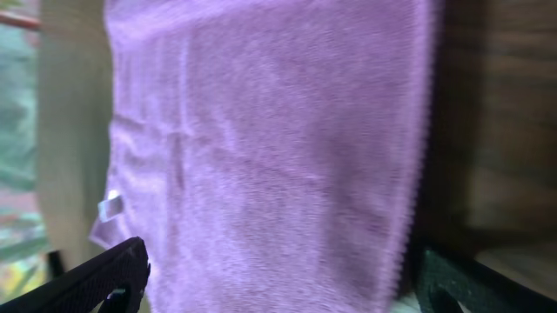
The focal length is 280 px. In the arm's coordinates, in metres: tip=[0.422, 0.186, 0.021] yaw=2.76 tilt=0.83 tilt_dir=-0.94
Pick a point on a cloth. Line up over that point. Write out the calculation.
Cloth: at (267, 127)
Spot straight below the gripper: (327, 237)
Gap right in the picture ~ -0.036 m
Gap up in the picture ~ 0.048 m
Picture right, in the arm's axes = (cos(yaw), sin(yaw)) = (cos(2.76), sin(2.76)) = (-0.928, 0.372)
Picture up, in the arm's axes = (-sin(yaw), cos(yaw)) = (-0.372, -0.928)
Move = gap right * picture right + gap up * picture up = -0.036 * (-0.928, 0.372) + 0.048 * (-0.372, -0.928) = (0.016, -0.058) m
Target = tip + move = (0.422, 0.186) + (0.016, -0.058) = (0.438, 0.128) m
Distance to move = sqrt(0.016**2 + (-0.058)**2) = 0.060 m
Lined up to begin with (within 0.02 m)? 0.060 >= 0.02, so no
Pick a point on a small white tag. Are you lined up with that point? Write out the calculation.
Small white tag: at (110, 207)
Spot straight below the gripper: (327, 237)
Gap right in the picture ~ -0.249 m
Gap up in the picture ~ -0.023 m, ignoring height (the point only appears above the landing spot because of the viewpoint)
Picture right, in the arm's axes = (cos(yaw), sin(yaw)) = (cos(2.76), sin(2.76)) = (-0.928, 0.372)
Picture up, in the arm's axes = (-sin(yaw), cos(yaw)) = (-0.372, -0.928)
Move = gap right * picture right + gap up * picture up = -0.249 * (-0.928, 0.372) + (-0.023) * (-0.372, -0.928) = (0.240, -0.071) m
Target = tip + move = (0.422, 0.186) + (0.240, -0.071) = (0.662, 0.115) m
Distance to move = sqrt(0.240**2 + (-0.071)**2) = 0.250 m
Lined up (within 0.02 m)? 0.250 >= 0.02, so no
